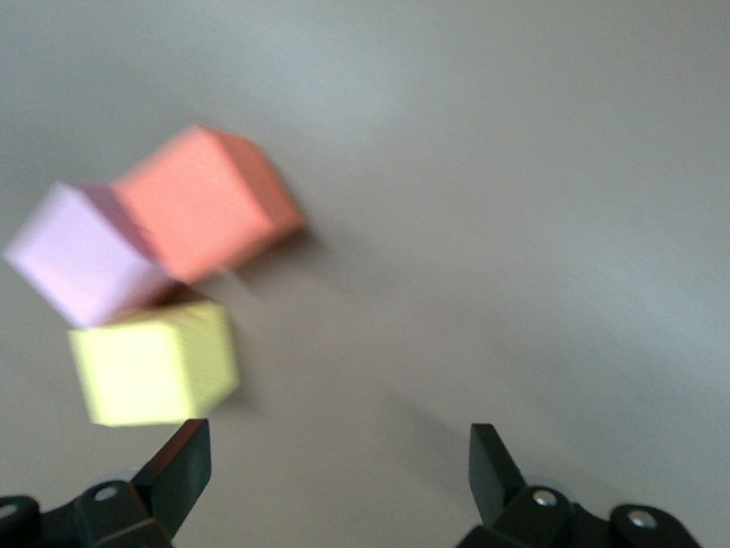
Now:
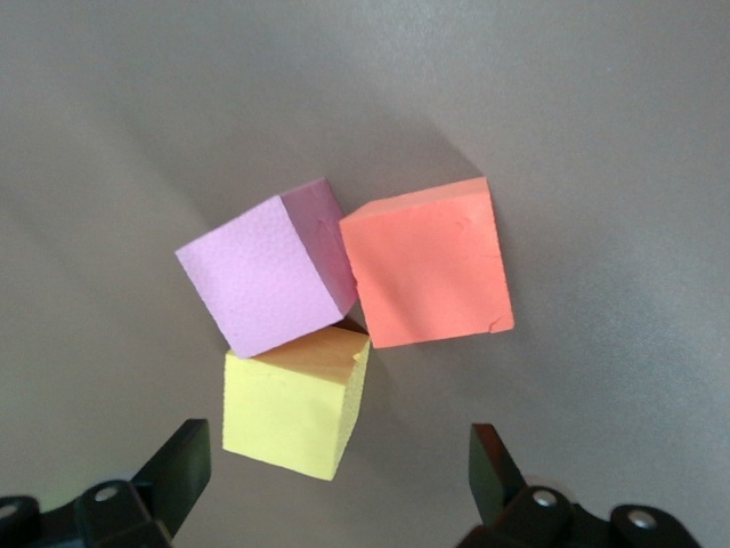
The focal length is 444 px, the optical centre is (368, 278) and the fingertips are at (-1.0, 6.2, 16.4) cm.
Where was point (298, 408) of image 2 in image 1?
[145, 360]
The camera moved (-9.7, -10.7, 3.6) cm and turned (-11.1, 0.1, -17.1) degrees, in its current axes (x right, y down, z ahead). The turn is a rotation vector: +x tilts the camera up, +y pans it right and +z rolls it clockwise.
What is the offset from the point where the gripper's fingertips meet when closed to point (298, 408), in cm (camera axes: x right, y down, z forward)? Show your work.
Match in image 1: (145, 360)
Lens distortion: small
Corrected for the turn = (145, 360) rotated by (11.1, -0.1, 17.1) degrees = (143, 206)
Disparity in y = 206 − 408 = -202 px
Pixels from centre = 206 − 278 = -72 px
Depth = (focal length × move down − pixels from centre × move ahead) ÷ disparity = (444 × (-10.7) − (-72) × 3.6) ÷ (-202) = (-4750.8 − (-259.2)) ÷ (-202) = -4491.6 ÷ (-202) = 22.2 cm
Right of the camera = (x − centre x) × depth ÷ focal length = (298 − 368) × 22.2 ÷ 444 = -3.5 cm
Down from the camera = (y − centre y) × depth ÷ focal length = (408 − 278) × 22.2 ÷ 444 = 6.5 cm
Offset = (right, down, depth) − fingertips = (-3.5, 6.5, 22.2) − (-1.0, 6.2, 16.4) = (-2.5, 0.3, 5.8) cm
Between the fingers? no
